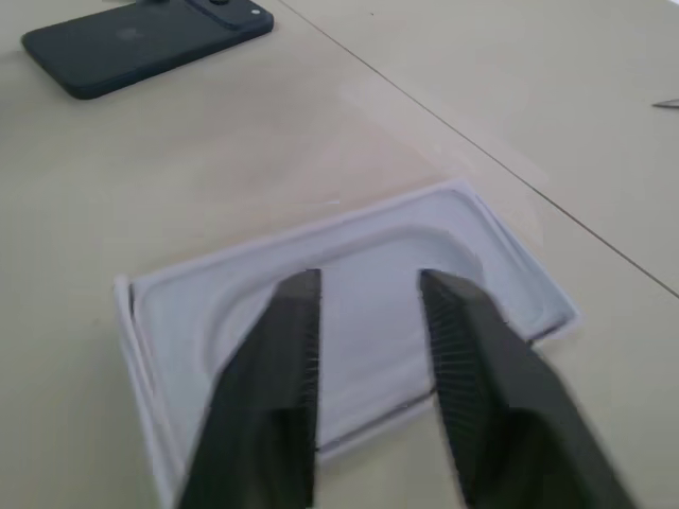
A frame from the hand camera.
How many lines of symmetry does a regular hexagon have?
Six

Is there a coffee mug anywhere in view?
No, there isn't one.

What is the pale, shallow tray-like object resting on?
A light-colored, flat surface

What's the distance from my viewpoint to the surface at (156,72)? (Unit: centimeters)
approx. 28cm

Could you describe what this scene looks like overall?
A shallow, pale rectangular tray or lid sits on a light cream surface, with two dark gripper fingers reaching toward it from the bottom. A dark phone lies face down near the upper left, and a thin dark seam runs diagonally across the surface. The tip of a small, pointed object just shows at the right edge.

